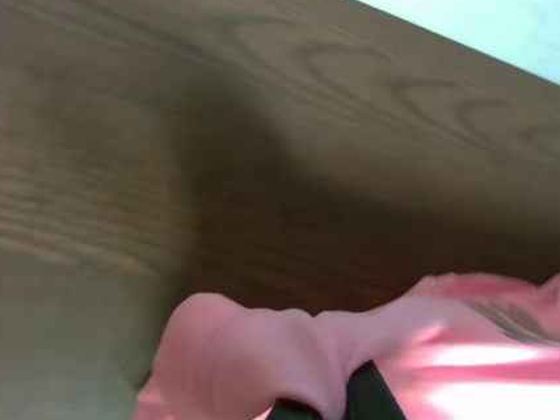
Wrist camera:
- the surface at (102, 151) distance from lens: 36.7 cm
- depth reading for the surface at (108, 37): 39.8 cm
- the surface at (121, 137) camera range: 37.5 cm
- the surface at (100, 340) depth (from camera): 32.6 cm
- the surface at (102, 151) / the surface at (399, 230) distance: 28.0 cm
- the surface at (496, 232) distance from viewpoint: 46.1 cm
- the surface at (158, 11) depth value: 41.9 cm
